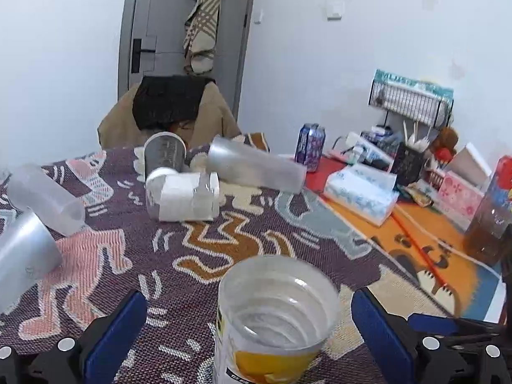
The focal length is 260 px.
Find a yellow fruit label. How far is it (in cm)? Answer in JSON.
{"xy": [270, 368], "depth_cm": 11.4}
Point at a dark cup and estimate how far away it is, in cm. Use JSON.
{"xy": [163, 151], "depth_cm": 42.6}
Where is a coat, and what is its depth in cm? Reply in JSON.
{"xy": [168, 110], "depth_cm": 91.8}
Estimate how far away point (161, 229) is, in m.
0.360
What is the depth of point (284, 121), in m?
1.441
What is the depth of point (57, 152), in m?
1.354
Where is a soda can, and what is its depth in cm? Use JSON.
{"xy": [310, 145], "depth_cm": 58.8}
